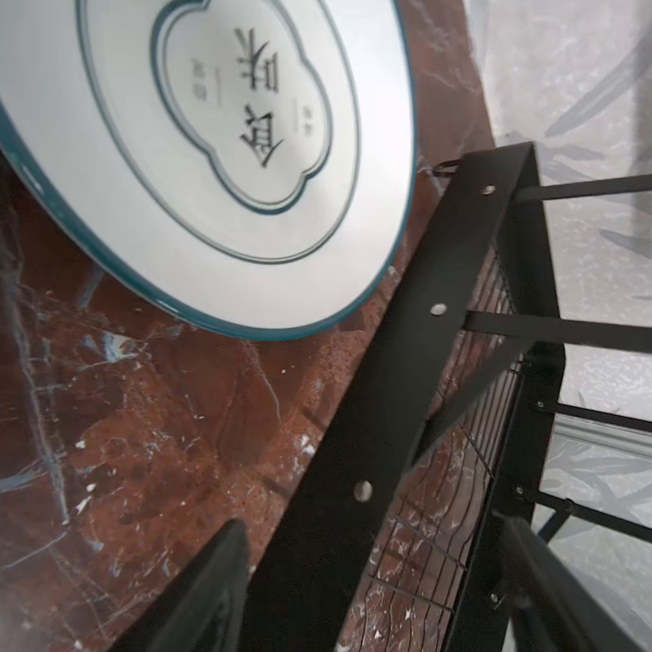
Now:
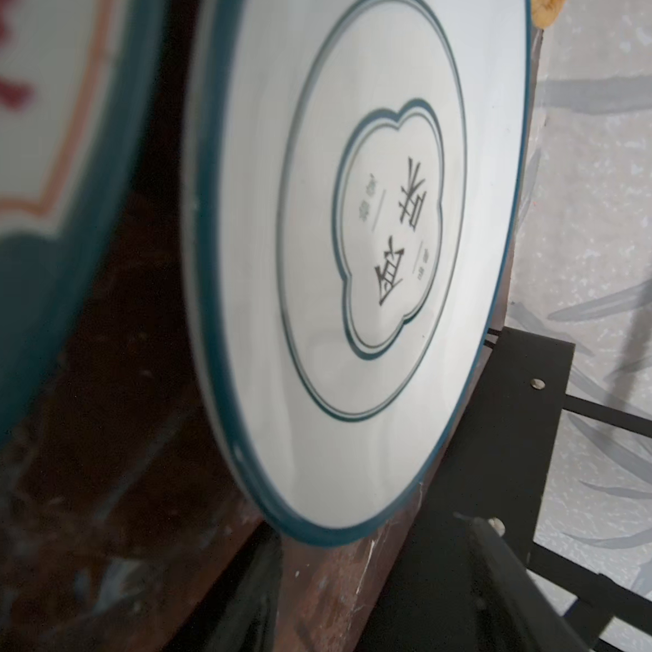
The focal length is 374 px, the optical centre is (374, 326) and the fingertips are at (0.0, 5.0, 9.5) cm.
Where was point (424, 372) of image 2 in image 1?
[357, 215]
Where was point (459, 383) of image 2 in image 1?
[398, 212]
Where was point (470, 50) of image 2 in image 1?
out of view
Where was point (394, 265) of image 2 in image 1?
[265, 129]
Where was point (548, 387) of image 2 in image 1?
[498, 189]
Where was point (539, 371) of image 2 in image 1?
[493, 179]
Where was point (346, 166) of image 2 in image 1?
[159, 59]
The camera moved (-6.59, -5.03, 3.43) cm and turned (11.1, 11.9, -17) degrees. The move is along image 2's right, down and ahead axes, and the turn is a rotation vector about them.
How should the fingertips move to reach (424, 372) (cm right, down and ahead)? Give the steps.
In image 1: (357, 215)
Lens distortion: small
Without the rotation = (357, 215) rotated by (-11.1, -11.9, 17) degrees = (303, 277)
Disparity in x = 303 − 424 = -121 px
Pixels from centre = 303 − 374 = -71 px
Depth = (focal length × move right − pixels from centre × move ahead) ÷ disparity = (374 × (-6.59) − (-71) × 3.43) ÷ (-121) = (-2464.66 − (-243.53)) ÷ (-121) = -2221.13 ÷ (-121) = 18.4 cm
Right of the camera ≈ 2.4 cm
Down from the camera ≈ 2.1 cm
Offset = (right, down, depth) − fingertips = (2.4, 2.1, 18.4) − (0.0, 5.0, 9.5) = (2.4, -2.9, 8.9) cm
Between the fingers? no
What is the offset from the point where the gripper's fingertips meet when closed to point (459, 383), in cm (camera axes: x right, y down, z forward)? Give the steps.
In image 1: (398, 212)
Lens distortion: small
Without the rotation = (398, 212) rotated by (-11.1, -11.9, 17) degrees = (342, 287)
Disparity in x = 342 − 459 = -117 px
Pixels from centre = 342 − 374 = -32 px
Depth = (focal length × move right − pixels from centre × move ahead) ÷ disparity = (374 × (-6.59) − (-32) × 3.43) ÷ (-117) = (-2464.66 − (-109.76)) ÷ (-117) = -2354.9 ÷ (-117) = 20.1 cm
Right of the camera ≈ 4.6 cm
Down from the camera ≈ 2.9 cm
Offset = (right, down, depth) − fingertips = (4.6, 2.9, 20.1) − (0.0, 5.0, 9.5) = (4.6, -2.1, 10.6) cm
Between the fingers? no
